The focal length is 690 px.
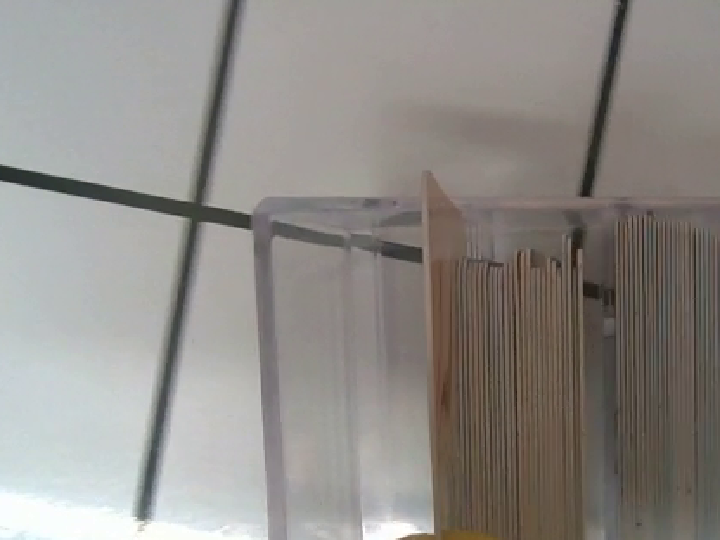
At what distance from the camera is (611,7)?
7.18 inches

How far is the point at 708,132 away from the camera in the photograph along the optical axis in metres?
0.182

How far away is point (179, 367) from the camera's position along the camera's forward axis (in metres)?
0.181

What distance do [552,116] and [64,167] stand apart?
12.6 cm

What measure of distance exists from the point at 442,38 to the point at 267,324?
0.287 ft

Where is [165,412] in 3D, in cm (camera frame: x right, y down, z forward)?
(-5.0, 3.7, 18.0)

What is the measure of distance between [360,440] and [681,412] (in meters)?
0.085

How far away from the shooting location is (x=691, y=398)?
6.71 inches

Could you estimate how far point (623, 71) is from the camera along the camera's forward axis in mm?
182

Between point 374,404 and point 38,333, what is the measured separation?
87 millimetres

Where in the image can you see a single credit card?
[437, 347]

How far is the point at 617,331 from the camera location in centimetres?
17.0

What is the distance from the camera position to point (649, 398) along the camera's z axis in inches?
6.64

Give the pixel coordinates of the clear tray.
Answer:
[269, 416]

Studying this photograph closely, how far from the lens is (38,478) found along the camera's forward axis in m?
0.180

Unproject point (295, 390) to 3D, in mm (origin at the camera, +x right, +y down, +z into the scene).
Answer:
(-17, 32, 181)
